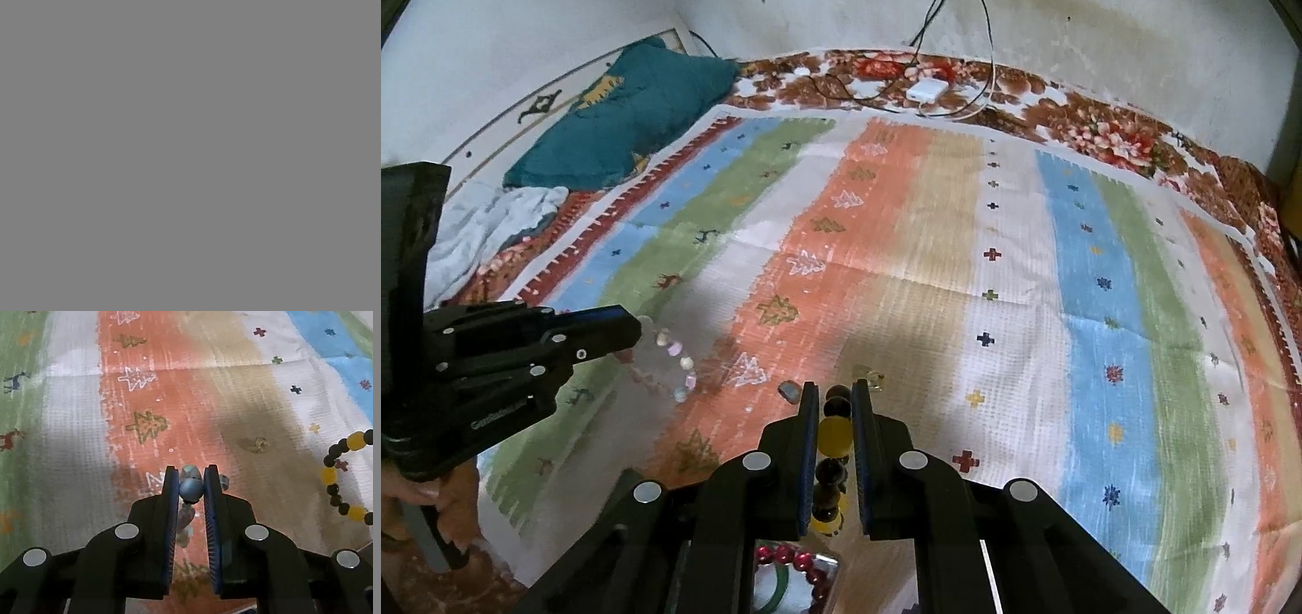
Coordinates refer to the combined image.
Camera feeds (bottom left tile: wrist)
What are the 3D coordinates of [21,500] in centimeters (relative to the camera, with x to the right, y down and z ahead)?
(-14.2, 3.9, 22.9)

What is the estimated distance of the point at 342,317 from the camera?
478 millimetres

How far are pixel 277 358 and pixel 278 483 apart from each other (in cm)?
19.1

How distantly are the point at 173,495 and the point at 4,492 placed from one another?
199 millimetres

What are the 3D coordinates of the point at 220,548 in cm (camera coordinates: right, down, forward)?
(0.9, 2.4, 8.0)

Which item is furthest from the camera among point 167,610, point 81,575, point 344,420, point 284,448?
point 344,420

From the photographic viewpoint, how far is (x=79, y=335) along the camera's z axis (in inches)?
13.46

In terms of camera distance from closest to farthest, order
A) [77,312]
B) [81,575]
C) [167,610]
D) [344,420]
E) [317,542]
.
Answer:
[81,575] → [167,610] → [317,542] → [344,420] → [77,312]

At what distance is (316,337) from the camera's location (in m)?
0.42

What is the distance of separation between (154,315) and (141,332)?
0.04 meters

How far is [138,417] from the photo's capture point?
0.29 m

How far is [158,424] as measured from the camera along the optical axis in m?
0.29

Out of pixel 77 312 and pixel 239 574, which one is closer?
pixel 239 574

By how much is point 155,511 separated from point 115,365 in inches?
10.71

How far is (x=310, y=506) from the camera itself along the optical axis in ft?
0.88

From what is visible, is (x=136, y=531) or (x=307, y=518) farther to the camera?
(x=307, y=518)

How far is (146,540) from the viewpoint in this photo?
0.09m

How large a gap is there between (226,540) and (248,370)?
0.31 m

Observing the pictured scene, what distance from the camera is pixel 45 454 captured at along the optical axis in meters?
0.26

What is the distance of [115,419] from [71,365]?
0.10 metres

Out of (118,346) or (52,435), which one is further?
(118,346)

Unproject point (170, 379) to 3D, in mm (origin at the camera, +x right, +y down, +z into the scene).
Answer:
(-18, -94, 328)

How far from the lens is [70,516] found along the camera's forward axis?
9.10 inches
